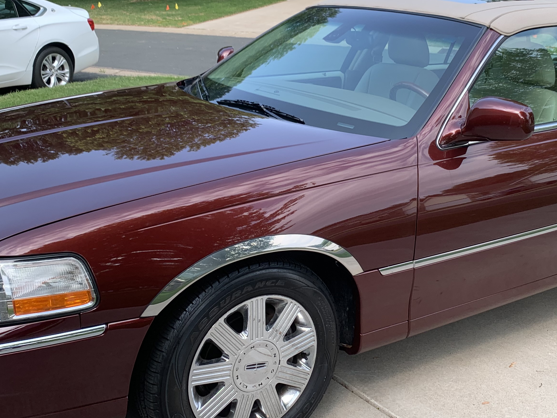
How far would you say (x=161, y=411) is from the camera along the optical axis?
103 inches

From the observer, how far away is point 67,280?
7.80 ft

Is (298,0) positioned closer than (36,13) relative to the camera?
No

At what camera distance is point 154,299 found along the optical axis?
2.48 meters

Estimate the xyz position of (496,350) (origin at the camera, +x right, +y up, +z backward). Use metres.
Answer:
(1.11, -0.72, -3.75)

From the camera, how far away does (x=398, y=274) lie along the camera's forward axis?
3.03 meters

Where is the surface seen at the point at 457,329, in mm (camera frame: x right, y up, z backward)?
(968, -650, -3990)

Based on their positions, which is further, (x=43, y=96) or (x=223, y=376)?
(x=43, y=96)

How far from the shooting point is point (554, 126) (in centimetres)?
345

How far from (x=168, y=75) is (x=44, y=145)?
8.52m

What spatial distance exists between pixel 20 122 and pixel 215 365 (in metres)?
1.64

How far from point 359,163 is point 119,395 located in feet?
3.99

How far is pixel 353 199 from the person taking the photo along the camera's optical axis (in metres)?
2.85

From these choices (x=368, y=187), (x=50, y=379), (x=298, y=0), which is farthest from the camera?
(x=298, y=0)

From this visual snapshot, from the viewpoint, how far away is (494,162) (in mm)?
3207

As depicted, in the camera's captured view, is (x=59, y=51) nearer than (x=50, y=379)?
No

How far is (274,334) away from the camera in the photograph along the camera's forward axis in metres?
2.80

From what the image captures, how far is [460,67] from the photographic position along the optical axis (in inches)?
127

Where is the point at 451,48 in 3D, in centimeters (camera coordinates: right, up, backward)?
(79, 73, -335)

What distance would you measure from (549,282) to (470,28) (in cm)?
131

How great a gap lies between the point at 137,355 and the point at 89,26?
8.98 metres

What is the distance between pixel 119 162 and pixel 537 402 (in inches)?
81.9

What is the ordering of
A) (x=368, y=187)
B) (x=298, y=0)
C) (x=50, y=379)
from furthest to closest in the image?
1. (x=298, y=0)
2. (x=368, y=187)
3. (x=50, y=379)
